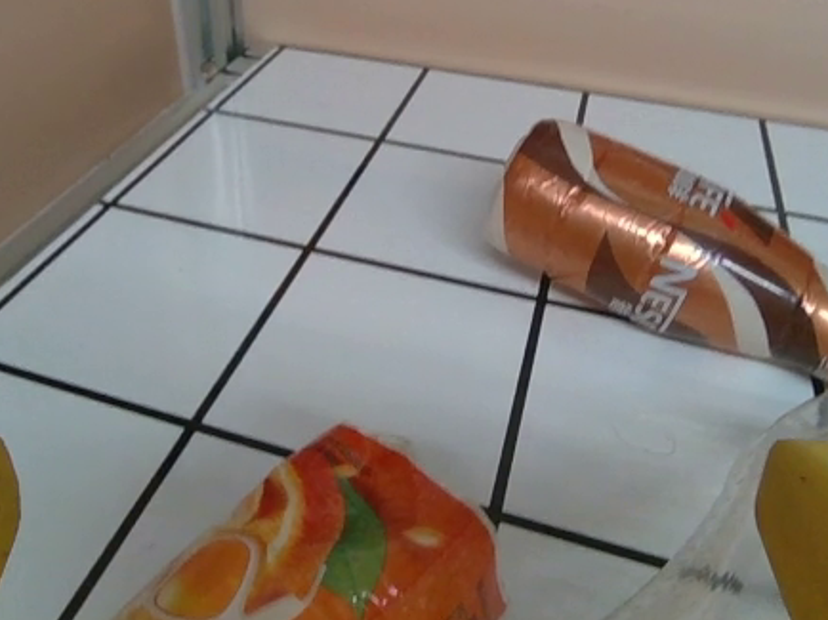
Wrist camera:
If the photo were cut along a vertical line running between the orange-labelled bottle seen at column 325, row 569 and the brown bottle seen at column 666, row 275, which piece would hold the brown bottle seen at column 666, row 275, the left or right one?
right
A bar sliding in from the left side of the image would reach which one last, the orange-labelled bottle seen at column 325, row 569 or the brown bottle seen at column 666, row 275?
the brown bottle
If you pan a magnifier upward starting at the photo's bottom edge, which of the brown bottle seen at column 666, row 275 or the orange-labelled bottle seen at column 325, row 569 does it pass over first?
the orange-labelled bottle
